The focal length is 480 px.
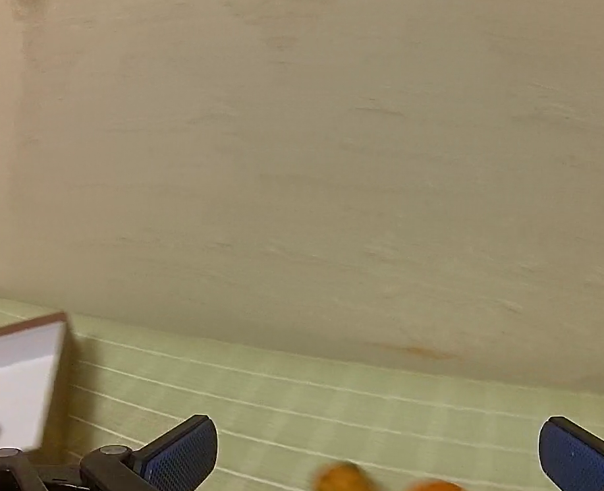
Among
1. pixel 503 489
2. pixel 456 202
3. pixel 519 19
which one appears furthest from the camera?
pixel 456 202

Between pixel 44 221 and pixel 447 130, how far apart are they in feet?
1.562

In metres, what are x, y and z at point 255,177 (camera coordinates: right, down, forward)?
(-0.039, -0.057, 0.414)

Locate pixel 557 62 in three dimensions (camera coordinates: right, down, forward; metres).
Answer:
(0.167, -0.130, 0.286)

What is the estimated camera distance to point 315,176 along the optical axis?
1.284 feet

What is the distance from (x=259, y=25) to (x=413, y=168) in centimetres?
16.7

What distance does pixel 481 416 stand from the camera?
326 millimetres

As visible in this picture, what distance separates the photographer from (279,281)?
1.442 feet

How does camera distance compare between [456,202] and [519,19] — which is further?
[456,202]

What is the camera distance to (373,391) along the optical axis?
1.216ft

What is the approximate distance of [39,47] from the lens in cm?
46.7

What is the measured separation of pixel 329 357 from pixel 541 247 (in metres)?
0.215

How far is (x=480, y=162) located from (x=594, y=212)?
0.091 meters

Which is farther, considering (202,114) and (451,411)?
(202,114)

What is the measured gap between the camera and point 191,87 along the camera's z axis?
1.343ft

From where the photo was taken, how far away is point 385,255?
390 millimetres

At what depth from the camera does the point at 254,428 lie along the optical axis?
13.66 inches

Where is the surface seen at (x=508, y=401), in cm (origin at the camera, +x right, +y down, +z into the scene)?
(15.6, 11.8, 33.8)

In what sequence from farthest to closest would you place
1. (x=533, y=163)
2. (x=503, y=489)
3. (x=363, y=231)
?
(x=363, y=231)
(x=533, y=163)
(x=503, y=489)

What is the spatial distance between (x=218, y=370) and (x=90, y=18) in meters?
0.367

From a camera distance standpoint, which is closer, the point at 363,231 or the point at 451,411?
the point at 451,411

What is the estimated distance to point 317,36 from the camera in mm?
351

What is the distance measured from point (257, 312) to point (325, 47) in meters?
0.245
